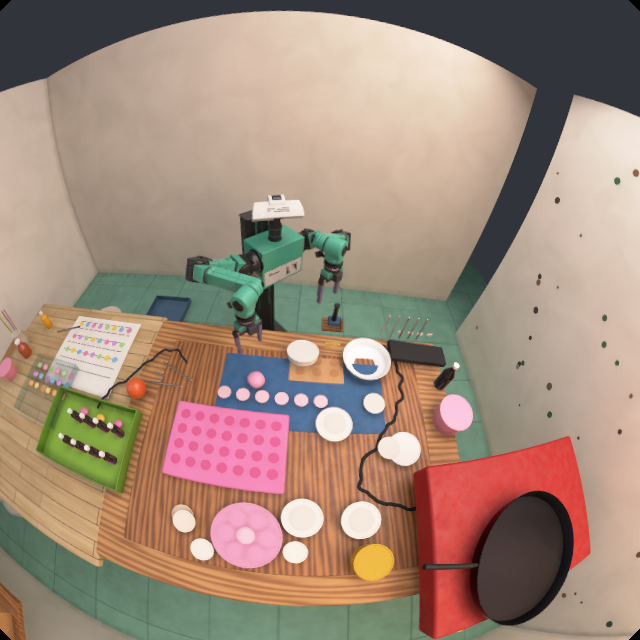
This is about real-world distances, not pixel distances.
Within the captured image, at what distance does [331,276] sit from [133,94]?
7.430ft

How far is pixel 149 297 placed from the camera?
2412mm

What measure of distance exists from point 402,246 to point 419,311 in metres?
0.743

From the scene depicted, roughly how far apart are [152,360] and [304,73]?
2046mm

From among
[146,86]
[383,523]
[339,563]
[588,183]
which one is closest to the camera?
[339,563]

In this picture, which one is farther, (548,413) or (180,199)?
(180,199)

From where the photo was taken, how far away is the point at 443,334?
8.338 ft

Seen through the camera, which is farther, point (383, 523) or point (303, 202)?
point (303, 202)

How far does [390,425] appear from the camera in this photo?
109.9 centimetres

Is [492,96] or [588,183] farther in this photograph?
[492,96]

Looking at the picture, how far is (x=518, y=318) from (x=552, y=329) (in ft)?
1.183

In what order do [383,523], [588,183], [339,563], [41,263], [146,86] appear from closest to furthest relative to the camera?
[339,563]
[383,523]
[588,183]
[146,86]
[41,263]

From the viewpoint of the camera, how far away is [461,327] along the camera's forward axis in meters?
2.453

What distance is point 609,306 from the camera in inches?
32.90

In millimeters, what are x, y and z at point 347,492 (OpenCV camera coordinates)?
(107, 668, 888)

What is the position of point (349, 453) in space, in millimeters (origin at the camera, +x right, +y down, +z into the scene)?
(121, 546, 1000)

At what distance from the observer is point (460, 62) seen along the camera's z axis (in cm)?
109.4

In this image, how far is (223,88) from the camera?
134.0 centimetres

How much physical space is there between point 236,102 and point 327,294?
6.462 feet

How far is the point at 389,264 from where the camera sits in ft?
8.397

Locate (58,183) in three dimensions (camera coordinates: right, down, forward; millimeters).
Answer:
(-2699, -1409, 1551)

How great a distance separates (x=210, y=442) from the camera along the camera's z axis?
3.075 feet

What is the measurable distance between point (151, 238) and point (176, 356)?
71.54 inches
